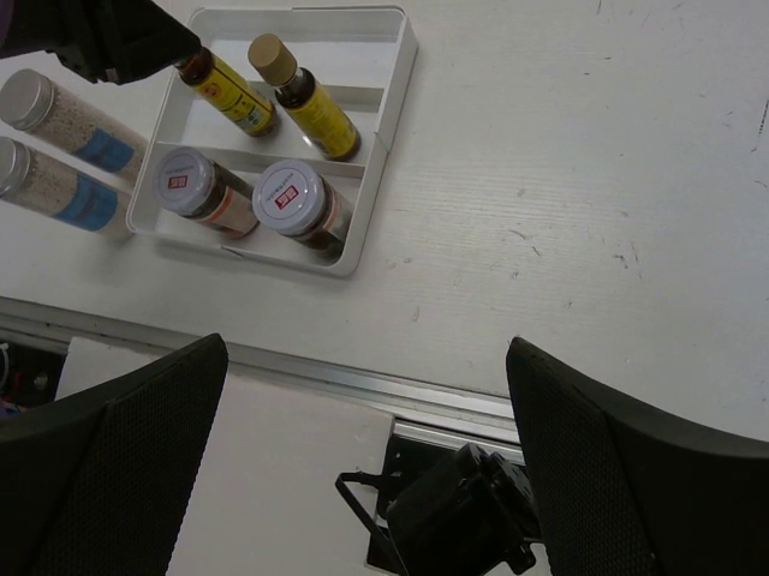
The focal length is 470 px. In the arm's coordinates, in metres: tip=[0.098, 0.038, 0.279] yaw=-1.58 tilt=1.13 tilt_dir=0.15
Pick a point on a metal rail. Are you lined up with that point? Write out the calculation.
Metal rail: at (481, 402)
Where the gripper would land, going straight down: (482, 378)
Offset right in the image ≈ -0.002 m
Offset up in the image ≈ -0.020 m
Image right, in the arm's axes = (cos(yaw), sin(yaw)) = (cos(-1.58), sin(-1.58)) = (-0.009, -1.000)
Image up, in the arm's axes = (-sin(yaw), cos(yaw)) = (1.000, -0.009)
Move = offset right × image right + offset up × image up = -0.002 × (-0.009, -1.000) + (-0.020) × (1.000, -0.009) = (-0.020, 0.002) m
Target = tip + move = (0.098, 0.038) + (-0.020, 0.002) = (0.078, 0.040) m
Distance to move = √((-0.020)² + 0.002²) = 0.02010 m
Lined up (within 0.02 m)? 0.02010 ≥ 0.02, so no
